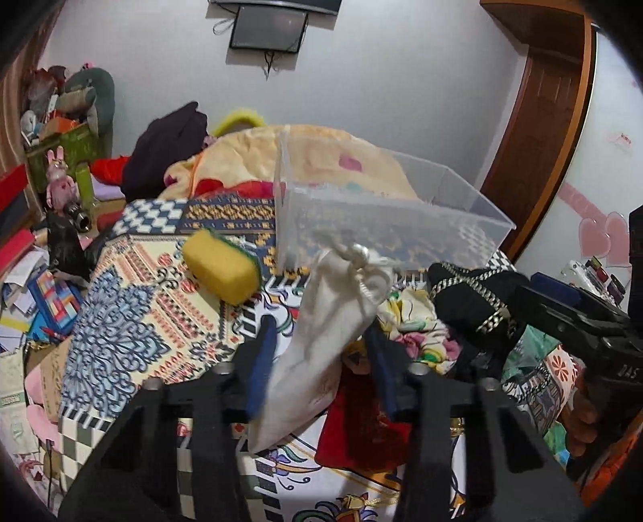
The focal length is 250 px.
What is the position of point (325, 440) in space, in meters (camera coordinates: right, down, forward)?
(0.002, 0.096, 0.105)

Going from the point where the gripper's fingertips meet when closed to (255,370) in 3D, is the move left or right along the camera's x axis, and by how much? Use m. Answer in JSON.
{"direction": "left", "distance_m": 0.023}

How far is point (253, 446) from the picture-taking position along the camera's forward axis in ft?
0.289

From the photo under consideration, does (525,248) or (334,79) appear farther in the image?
(334,79)

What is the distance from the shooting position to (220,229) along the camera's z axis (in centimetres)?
22.6

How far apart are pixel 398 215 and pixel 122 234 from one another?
26.2cm

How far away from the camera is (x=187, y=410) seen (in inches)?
2.33

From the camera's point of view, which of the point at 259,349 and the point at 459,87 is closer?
the point at 259,349

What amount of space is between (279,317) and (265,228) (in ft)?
0.344

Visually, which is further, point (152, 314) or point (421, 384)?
point (152, 314)

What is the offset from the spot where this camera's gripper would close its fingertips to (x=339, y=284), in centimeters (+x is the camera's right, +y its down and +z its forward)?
(0.7, -2.5, -3.8)

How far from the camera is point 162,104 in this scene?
1032 mm

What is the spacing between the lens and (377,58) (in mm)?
1153

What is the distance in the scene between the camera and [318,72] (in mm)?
1176

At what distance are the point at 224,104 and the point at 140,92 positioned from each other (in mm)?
574

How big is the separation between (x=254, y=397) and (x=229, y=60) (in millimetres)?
1581

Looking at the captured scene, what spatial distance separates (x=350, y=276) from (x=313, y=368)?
0.040 meters

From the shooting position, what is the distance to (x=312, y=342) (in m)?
0.096

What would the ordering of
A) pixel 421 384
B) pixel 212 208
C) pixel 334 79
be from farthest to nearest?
1. pixel 334 79
2. pixel 212 208
3. pixel 421 384

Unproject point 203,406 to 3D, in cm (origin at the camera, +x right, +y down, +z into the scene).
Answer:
(-3.4, 4.2, 5.5)

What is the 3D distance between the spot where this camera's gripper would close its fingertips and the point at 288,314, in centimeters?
4.6

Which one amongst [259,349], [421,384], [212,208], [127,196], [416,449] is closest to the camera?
[416,449]

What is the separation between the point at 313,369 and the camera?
3.64 inches

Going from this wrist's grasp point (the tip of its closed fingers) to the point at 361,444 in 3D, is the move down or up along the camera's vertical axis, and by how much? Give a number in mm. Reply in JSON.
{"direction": "down", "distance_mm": 61}

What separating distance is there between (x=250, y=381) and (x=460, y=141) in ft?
7.419

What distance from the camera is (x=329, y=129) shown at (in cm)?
79.1

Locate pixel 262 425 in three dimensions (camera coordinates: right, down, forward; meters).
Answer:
(-0.026, 0.071, 0.086)
